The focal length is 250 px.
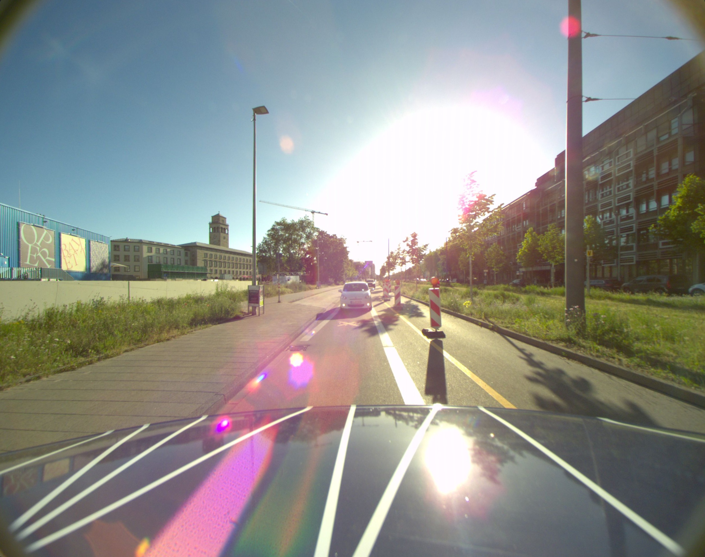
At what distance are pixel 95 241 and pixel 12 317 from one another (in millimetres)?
39042

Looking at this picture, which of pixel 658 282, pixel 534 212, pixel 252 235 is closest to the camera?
pixel 252 235

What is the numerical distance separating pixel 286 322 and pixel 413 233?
1706cm

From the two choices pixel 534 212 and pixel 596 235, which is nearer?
pixel 596 235

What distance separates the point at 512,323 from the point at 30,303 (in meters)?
13.9

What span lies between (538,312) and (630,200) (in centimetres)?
3836

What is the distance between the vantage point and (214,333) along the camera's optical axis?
7.44m

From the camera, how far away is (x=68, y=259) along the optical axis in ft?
95.5

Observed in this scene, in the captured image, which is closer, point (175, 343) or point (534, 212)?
point (175, 343)

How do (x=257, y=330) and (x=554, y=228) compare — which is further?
(x=554, y=228)

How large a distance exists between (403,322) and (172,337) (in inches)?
284

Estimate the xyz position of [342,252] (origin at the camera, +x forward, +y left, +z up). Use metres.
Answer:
(65.93, 3.14, 7.67)

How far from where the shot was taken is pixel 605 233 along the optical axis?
96.9 ft

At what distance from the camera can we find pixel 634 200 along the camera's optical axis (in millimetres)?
31479

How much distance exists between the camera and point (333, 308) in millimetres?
14994

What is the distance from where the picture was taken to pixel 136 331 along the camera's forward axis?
5933 mm

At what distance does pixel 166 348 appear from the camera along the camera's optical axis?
19.4 ft

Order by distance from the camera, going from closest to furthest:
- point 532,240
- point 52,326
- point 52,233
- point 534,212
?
point 52,326 < point 52,233 < point 532,240 < point 534,212

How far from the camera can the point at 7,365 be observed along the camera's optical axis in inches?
157

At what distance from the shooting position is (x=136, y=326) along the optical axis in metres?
6.77

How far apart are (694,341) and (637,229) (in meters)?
38.9

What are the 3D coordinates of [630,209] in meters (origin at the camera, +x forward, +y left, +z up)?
(33.53, -37.50, 9.74)

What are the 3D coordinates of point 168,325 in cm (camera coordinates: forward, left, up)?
(686, 514, -123)
